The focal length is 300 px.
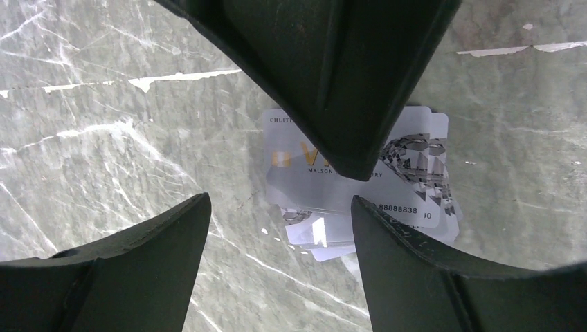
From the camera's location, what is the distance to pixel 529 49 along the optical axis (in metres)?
0.121

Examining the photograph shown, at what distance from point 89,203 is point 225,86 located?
18.7 centimetres

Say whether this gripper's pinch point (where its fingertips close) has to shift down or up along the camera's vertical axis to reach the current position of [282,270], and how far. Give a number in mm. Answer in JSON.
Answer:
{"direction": "down", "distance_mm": 50}

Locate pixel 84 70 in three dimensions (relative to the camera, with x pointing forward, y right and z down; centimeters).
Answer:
(23.8, -16.7, -7.8)

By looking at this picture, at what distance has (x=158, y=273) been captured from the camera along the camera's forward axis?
9.4 centimetres

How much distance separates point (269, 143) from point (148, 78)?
4.32 inches

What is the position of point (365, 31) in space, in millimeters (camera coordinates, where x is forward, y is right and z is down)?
(75, 18, -34)

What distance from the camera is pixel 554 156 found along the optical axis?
0.409ft

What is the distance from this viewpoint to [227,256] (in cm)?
21.3

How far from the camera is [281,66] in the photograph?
89 mm

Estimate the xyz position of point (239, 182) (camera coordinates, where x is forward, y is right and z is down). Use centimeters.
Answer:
(19.6, -3.5, 0.9)

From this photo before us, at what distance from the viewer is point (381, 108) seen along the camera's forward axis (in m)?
0.089

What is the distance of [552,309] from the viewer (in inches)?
1.55

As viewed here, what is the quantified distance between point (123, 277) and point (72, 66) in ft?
0.803

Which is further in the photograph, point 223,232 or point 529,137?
point 223,232

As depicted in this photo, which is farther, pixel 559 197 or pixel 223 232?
pixel 223 232

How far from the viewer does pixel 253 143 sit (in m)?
0.186

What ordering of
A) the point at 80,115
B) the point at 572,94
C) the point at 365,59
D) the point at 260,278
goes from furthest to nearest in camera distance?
the point at 80,115 > the point at 260,278 > the point at 572,94 > the point at 365,59

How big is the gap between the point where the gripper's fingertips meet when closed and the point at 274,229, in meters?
0.048

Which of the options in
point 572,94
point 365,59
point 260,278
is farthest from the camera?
point 260,278

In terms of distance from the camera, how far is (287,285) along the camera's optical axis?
7.71 inches

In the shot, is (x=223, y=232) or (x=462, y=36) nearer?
(x=462, y=36)

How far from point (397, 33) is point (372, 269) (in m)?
0.083

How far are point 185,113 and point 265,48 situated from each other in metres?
0.134

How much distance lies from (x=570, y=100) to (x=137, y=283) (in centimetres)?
17.0

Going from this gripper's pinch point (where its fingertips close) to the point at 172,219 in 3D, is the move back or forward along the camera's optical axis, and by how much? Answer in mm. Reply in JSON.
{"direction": "back", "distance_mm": 42}

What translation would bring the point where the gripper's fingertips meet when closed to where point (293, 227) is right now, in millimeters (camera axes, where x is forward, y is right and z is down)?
(26, 6, 17)
